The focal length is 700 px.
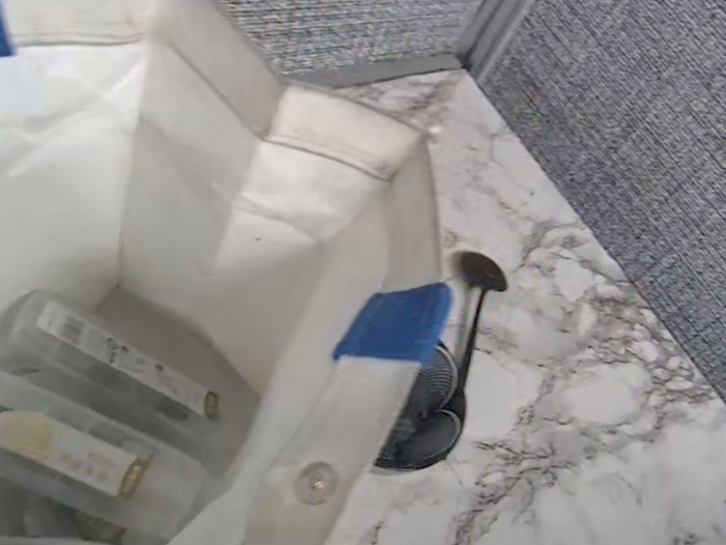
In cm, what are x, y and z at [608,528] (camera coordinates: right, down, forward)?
(19.0, 18.7, 52.1)

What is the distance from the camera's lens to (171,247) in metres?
0.38

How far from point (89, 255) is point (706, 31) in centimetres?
59.6

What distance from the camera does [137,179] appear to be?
1.174 feet

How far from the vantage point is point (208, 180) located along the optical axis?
0.32 meters

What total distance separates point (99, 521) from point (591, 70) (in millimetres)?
663

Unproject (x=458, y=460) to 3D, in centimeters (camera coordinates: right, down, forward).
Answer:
(7.0, 13.0, 49.6)

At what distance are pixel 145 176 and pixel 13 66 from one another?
89 millimetres

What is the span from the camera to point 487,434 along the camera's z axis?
521mm

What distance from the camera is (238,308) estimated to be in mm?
381

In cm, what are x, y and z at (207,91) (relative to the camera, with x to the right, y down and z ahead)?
(-6.4, -6.8, 29.6)

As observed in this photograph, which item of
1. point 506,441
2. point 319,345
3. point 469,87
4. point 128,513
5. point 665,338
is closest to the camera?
point 319,345

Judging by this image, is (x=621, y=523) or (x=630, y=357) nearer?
(x=621, y=523)

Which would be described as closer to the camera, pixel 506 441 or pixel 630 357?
pixel 506 441

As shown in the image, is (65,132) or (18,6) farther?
(65,132)

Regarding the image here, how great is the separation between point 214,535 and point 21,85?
0.18m

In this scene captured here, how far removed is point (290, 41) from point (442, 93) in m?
0.18

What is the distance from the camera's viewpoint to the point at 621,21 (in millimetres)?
739

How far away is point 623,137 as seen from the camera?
2.510 feet

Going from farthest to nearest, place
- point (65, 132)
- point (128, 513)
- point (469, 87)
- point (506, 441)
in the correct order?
1. point (469, 87)
2. point (506, 441)
3. point (128, 513)
4. point (65, 132)

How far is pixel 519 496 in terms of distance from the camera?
1.644 ft

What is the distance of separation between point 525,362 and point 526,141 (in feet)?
1.14

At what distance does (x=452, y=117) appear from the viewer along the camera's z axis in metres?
0.73
